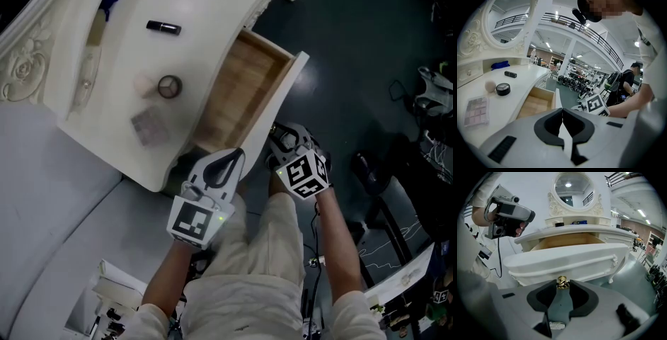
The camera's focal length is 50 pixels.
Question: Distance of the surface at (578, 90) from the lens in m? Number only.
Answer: 2.29

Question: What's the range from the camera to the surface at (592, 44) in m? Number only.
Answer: 2.04

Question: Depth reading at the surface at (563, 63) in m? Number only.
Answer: 2.47

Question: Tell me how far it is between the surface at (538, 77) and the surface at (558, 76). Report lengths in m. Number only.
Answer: 2.40

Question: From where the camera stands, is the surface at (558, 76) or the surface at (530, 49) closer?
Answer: surface at (558, 76)

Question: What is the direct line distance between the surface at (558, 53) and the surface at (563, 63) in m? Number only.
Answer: 2.90

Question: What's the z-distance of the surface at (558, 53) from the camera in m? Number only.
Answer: 4.55

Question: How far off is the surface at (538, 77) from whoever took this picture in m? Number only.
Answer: 0.31

